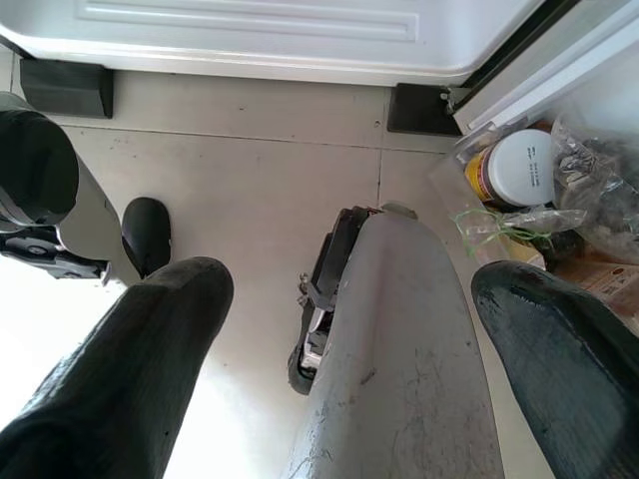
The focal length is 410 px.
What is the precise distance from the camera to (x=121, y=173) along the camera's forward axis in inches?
23.21

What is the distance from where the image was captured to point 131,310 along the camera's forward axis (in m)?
0.07

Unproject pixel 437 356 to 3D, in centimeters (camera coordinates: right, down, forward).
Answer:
(4.0, 4.1, 13.6)

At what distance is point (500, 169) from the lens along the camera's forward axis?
43.8cm

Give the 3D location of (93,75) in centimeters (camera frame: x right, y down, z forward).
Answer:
(-30.9, -22.0, 54.5)

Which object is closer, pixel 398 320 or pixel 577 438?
pixel 577 438

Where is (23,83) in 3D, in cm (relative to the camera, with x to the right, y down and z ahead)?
(-40.7, -21.1, 55.0)

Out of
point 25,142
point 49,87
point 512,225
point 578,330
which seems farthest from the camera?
point 49,87

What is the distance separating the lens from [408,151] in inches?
22.97

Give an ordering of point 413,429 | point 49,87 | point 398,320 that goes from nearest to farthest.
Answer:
point 413,429, point 398,320, point 49,87

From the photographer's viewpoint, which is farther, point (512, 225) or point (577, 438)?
point (512, 225)

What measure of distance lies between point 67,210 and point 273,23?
1.026 feet

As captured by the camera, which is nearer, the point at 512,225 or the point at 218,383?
the point at 512,225

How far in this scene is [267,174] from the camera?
0.59 meters

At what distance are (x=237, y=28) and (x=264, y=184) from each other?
20.7 centimetres

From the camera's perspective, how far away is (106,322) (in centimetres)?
6.6

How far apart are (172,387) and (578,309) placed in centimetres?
7.3

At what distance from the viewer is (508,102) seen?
41.2 centimetres

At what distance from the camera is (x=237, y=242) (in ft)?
1.94

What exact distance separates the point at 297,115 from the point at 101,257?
0.33 m

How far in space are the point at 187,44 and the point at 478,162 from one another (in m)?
0.38

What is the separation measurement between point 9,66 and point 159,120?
0.23 metres

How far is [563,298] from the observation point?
0.236 ft
